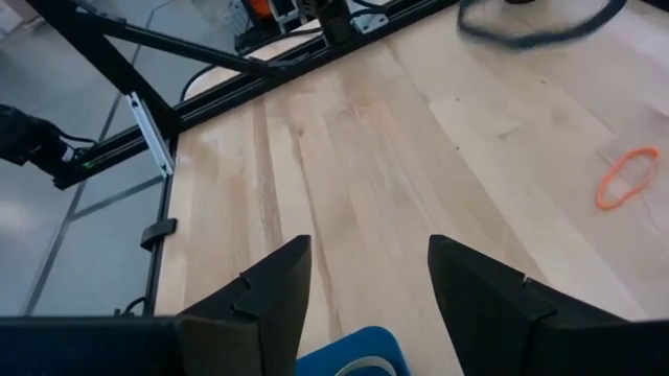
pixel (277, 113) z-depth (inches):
22.6
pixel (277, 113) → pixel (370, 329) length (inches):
16.4
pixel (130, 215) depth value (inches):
77.1
